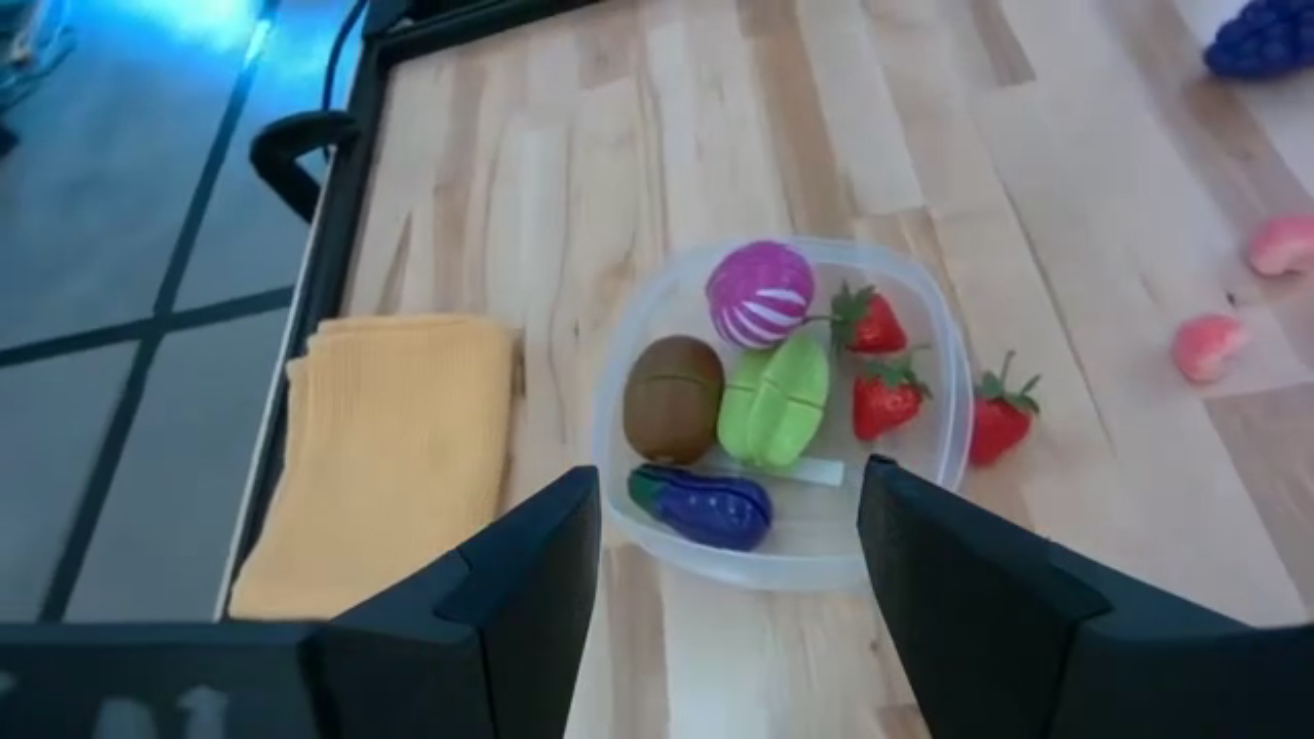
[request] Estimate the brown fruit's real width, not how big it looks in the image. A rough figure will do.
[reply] About 5 centimeters
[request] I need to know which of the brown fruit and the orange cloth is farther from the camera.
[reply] The orange cloth
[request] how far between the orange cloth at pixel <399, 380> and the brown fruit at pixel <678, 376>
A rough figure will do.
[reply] About 18 centimeters
